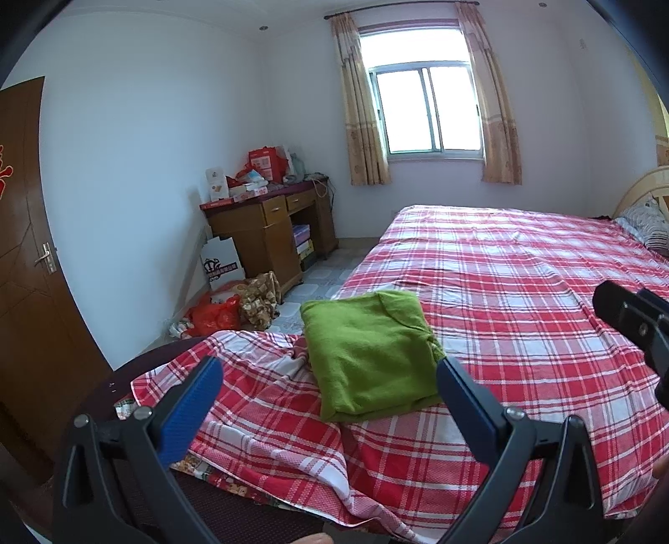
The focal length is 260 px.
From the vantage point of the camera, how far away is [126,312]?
1216 millimetres

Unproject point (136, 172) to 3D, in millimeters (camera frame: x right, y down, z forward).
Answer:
(-1203, -714, 1173)

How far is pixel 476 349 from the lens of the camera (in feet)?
1.25

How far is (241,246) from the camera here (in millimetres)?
1770

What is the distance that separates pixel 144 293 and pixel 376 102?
2.48m

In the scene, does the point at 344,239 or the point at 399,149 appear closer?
the point at 399,149

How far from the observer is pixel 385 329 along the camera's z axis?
0.40 m

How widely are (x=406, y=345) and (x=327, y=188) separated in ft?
7.54

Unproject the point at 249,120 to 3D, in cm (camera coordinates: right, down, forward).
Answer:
(-74.6, -159.6, 203.2)

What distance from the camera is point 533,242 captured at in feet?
2.43

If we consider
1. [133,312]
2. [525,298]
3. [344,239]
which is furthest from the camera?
[344,239]

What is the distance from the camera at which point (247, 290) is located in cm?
164.3

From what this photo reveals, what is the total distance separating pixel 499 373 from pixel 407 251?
21.03 inches

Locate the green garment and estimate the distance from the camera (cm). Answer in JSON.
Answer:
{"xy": [368, 352], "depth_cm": 35.8}

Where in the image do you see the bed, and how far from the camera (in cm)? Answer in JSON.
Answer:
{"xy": [523, 301], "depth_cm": 46.3}

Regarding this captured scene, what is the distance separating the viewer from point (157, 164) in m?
1.30

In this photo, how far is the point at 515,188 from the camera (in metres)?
1.72

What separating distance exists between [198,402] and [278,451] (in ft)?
0.73
